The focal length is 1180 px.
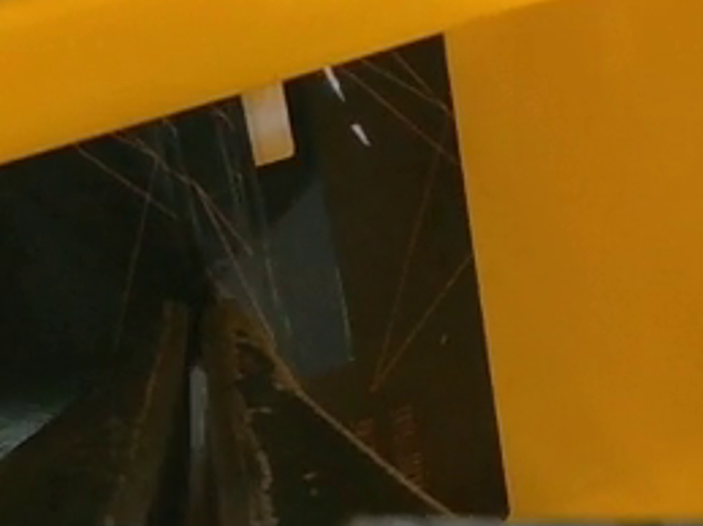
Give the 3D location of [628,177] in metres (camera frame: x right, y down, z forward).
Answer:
(0.027, -0.009, 0.123)

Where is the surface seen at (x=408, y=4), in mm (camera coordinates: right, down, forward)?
(4, -18, 82)

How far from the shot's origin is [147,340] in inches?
4.89

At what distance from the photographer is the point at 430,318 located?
171 millimetres

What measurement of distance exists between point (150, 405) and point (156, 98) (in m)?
0.035

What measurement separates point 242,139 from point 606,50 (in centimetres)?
5.2

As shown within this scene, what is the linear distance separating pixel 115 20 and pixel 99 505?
3.3 cm

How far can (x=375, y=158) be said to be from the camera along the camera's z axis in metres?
0.160

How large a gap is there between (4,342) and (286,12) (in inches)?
3.39

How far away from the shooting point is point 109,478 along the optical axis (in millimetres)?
87

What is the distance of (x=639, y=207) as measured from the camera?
0.404ft

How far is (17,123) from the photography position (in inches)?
2.93

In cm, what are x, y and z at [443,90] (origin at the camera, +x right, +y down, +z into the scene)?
(1.2, -2.3, 16.0)

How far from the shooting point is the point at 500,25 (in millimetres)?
139

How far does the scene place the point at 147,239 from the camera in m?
0.151

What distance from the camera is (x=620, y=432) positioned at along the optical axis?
14.5 cm
